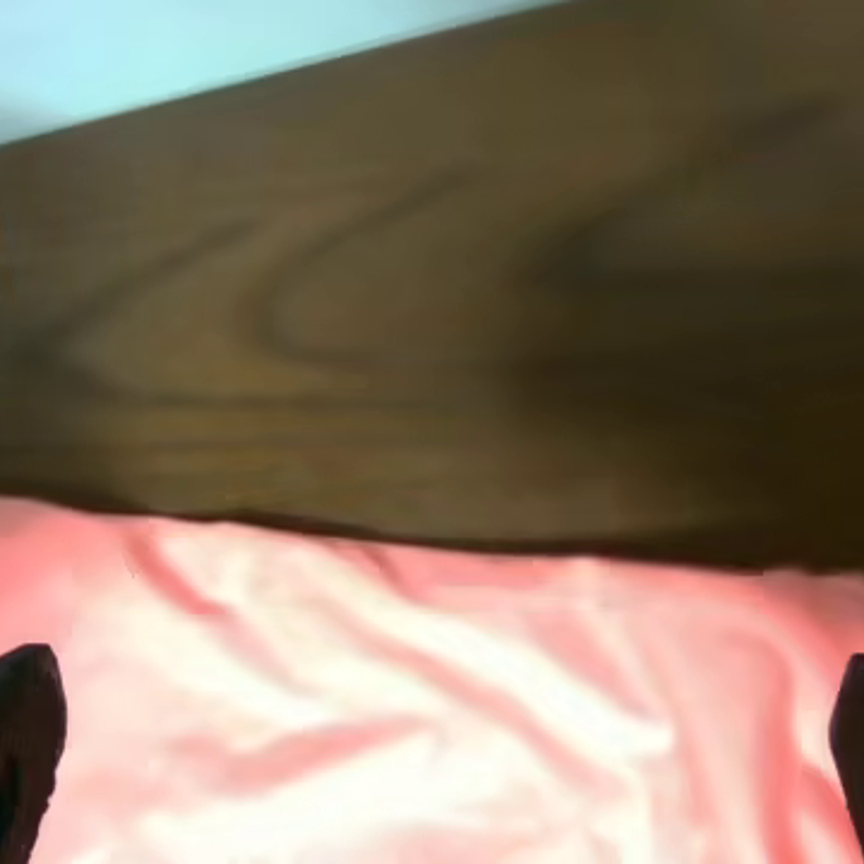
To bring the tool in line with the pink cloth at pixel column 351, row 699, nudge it left.
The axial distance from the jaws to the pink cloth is 4.1 inches.
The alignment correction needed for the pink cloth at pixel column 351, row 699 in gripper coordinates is 1.2 inches left and 3.8 inches down.
